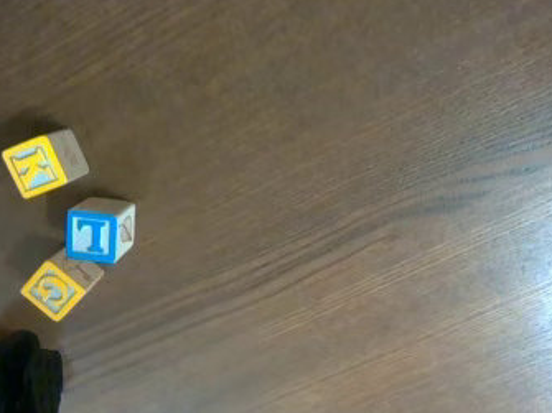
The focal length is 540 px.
Report the depth value at the point at 341,162. Measure in centimeters.
=> 32.9 cm
Estimate the distance between the camera and the point at 452,293. Measure in centimeters.
=> 34.6 cm
Range to the point at 93,252? Measure in centimeters.
=> 32.7 cm
For this image, determine the depth of the point at 35,160. Measure in centimeters.
=> 31.4 cm
Less than 63 cm between the lens and the point at 101,148? Yes or no?
=> yes
If I drew a straight line from the point at 452,293 to the point at 35,160, how long would it be? Measure in centimeters.
=> 26.8 cm
